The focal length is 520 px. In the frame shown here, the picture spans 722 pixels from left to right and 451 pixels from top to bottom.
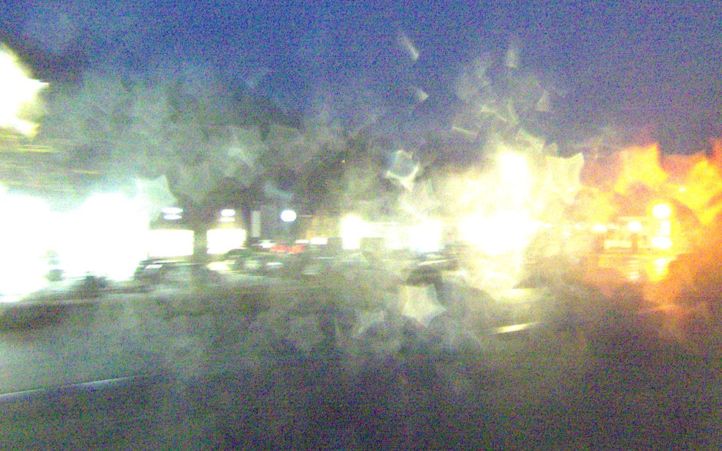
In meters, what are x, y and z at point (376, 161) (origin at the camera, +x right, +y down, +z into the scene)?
(1.12, -4.39, 36.75)

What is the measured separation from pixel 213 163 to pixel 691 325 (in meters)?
25.1

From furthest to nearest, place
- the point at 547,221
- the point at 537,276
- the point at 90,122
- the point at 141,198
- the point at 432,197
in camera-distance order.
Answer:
the point at 547,221
the point at 141,198
the point at 432,197
the point at 90,122
the point at 537,276

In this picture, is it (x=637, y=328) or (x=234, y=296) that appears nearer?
(x=637, y=328)

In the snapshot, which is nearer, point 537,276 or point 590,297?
point 590,297

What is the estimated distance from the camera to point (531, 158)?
183ft

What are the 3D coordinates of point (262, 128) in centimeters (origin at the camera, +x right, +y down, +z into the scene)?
(-561, -534, 2942)

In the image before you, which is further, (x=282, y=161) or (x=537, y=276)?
(x=282, y=161)

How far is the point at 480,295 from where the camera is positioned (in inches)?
356

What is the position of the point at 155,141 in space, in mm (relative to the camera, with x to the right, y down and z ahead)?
(-11123, -4370, 27893)

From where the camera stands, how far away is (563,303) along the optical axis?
809cm

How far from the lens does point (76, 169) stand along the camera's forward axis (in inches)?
1071

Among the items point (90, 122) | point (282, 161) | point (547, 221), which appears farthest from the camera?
point (547, 221)

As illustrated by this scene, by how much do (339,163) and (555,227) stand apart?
3432 cm

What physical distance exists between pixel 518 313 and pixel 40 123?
25.0 meters

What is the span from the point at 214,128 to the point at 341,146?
1101 cm

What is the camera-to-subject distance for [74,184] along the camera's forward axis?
25.6 meters

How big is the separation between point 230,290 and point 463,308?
4.01m

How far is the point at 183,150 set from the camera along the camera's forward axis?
2529 centimetres

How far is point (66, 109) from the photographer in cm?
2478

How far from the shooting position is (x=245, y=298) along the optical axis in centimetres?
857

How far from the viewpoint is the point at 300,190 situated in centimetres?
3624

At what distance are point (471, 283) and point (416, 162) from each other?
30814 mm
